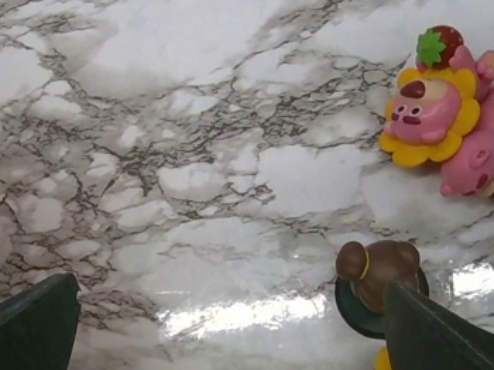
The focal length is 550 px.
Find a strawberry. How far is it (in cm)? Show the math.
Pixel: (438, 44)
Opposite edges: (424, 65), (450, 27)
Apparent size = sqrt((450 - 424)^2 + (65 - 27)^2) = 46 px
True size: about 2.1 cm
Distance from the camera = focal length * true size / apparent size = 550 * 2.1 / 46 = 25.1 cm
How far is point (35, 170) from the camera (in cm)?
33.7
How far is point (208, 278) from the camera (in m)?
0.304
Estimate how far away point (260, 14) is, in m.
0.332
